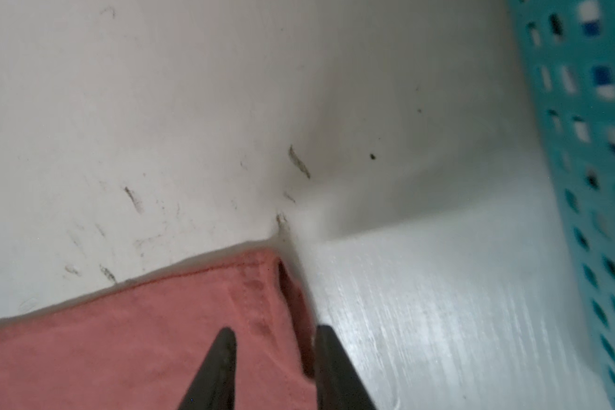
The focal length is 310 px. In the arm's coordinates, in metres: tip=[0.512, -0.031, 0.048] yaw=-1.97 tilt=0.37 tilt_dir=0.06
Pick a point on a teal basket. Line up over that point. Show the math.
Teal basket: at (572, 165)
Going straight down, the gripper lands at: (280, 293)
Error right in the picture ≈ 0.081 m
Error up in the picture ≈ 0.052 m
Picture right, in the arm's axes = (cos(yaw), sin(yaw)) = (cos(-1.97), sin(-1.97)) = (-0.389, -0.921)
Picture up, in the arm's axes = (-sin(yaw), cos(yaw)) = (0.921, -0.389)
Move = error right × picture right + error up × picture up = 0.081 × (-0.389, -0.921) + 0.052 × (0.921, -0.389) = (0.016, -0.095) m
Target = tip + move = (0.512, -0.031) + (0.016, -0.095) = (0.528, -0.126) m
Distance to move = √(0.016² + (-0.095)²) = 0.096 m
Lined up before the move (within 0.02 m)? 0.096 ≥ 0.02, so no
